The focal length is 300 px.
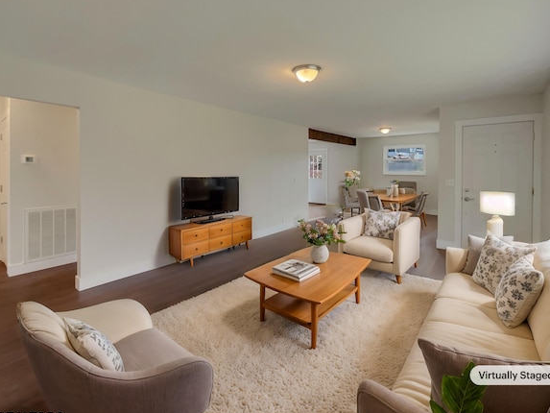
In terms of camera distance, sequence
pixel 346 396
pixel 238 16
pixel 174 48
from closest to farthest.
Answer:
pixel 346 396, pixel 238 16, pixel 174 48

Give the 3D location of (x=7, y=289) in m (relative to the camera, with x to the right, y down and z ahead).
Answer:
(-3.05, 0.95, 3.34)

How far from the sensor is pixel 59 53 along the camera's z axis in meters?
2.72

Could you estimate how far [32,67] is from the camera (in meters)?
2.91

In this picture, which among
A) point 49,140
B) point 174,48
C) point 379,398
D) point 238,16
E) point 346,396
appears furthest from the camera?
point 49,140

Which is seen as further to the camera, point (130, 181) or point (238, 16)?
point (130, 181)

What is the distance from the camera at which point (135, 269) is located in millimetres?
3909

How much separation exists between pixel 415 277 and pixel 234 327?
2383 mm

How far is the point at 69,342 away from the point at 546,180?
5275 millimetres

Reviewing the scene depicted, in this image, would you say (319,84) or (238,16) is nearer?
(238,16)

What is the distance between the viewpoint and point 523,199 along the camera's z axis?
175 inches

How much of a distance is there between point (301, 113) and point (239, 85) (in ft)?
6.82

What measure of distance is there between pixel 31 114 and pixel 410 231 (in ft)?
16.9

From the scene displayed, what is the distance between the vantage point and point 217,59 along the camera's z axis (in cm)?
289

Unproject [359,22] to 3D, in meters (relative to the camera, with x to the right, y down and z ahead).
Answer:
(0.63, -1.37, 2.22)

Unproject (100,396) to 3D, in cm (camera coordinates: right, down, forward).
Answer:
(-62, 67, 104)

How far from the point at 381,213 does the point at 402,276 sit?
0.88 metres

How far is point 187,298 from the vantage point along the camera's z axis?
3.15 metres

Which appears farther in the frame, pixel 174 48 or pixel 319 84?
pixel 319 84

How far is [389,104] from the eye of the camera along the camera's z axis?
4.80m

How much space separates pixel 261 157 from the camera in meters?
5.86

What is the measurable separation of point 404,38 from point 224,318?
2.88m

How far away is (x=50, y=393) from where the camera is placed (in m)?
1.17
